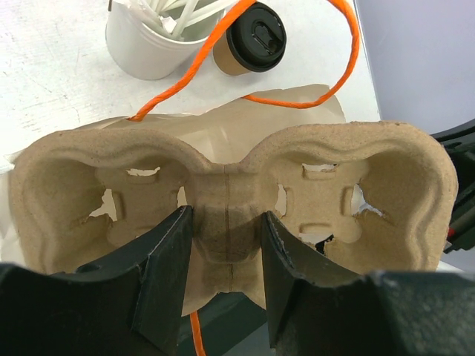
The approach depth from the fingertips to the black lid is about 12in.
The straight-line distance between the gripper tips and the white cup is 10in.
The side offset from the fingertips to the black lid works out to 1in right.
